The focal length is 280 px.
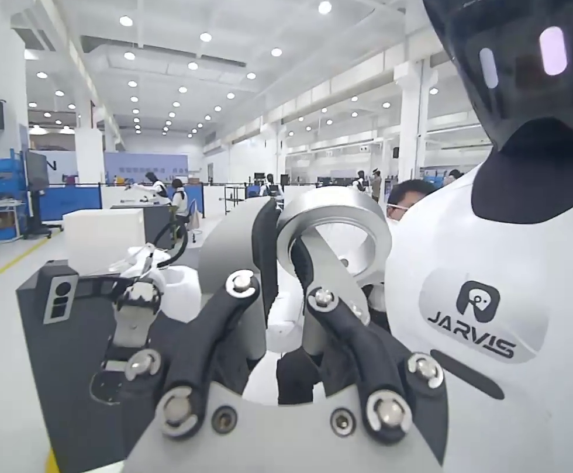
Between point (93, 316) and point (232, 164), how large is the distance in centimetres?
668.2

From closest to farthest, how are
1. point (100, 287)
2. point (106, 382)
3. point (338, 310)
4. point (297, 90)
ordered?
point (338, 310)
point (106, 382)
point (100, 287)
point (297, 90)

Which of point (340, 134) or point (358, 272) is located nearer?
point (358, 272)

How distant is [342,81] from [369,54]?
860mm

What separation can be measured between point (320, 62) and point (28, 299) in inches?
287.16

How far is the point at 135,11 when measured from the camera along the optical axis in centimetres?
472.0

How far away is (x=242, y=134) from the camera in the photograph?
7.391 metres

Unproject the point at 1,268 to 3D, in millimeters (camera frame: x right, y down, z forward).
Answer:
(-4026, 463, 3681)

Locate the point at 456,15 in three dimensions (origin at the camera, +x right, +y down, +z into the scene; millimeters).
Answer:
(154, -199, 234)

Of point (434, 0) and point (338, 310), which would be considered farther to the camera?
point (434, 0)

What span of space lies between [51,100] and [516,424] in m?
9.296

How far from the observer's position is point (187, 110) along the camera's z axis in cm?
735.4

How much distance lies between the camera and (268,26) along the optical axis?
5.318 metres

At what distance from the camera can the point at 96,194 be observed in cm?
596.7

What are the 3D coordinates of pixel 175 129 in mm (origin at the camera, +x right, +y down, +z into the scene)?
(-3003, -2896, 7369)

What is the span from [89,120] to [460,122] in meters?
8.644

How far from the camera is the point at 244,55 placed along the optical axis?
6.215 m

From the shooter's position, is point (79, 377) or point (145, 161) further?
point (145, 161)

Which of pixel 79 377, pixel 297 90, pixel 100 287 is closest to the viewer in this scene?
pixel 100 287

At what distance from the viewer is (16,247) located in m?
4.729

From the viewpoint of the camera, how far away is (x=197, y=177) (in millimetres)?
6996

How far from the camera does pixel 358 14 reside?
5.032 meters

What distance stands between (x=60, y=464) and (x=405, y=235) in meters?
1.577
